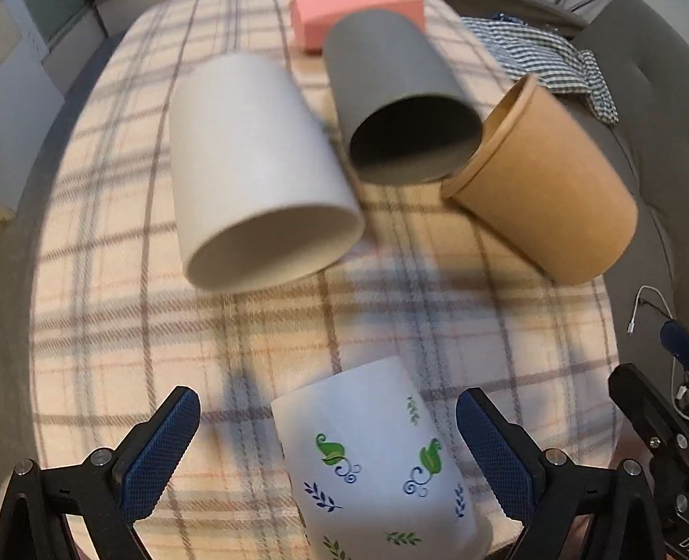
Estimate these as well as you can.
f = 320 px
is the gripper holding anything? it doesn't look like it's gripping anything, though a white cup with a leaf pattern is lying between its open jaws.
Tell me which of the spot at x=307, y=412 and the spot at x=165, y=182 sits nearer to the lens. spot at x=307, y=412
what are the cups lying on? a plaid cloth
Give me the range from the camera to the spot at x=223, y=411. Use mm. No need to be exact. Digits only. 131
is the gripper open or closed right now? it's open
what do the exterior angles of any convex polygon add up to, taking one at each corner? they always add up to 360 degrees.
